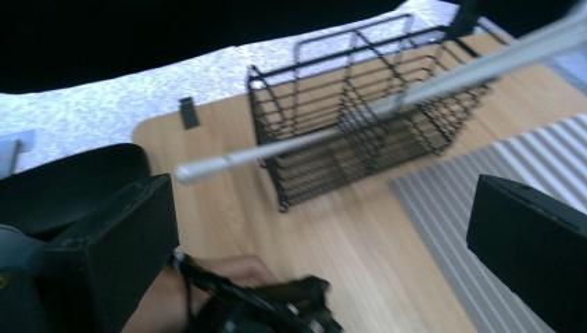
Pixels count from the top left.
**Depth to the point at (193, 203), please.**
0.333 metres

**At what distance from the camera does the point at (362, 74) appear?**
0.444 metres

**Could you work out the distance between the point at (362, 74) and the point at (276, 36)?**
0.922 metres

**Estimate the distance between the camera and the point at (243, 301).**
0.186 metres

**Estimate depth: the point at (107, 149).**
0.348 metres

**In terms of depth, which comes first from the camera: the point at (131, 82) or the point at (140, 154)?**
The point at (140, 154)

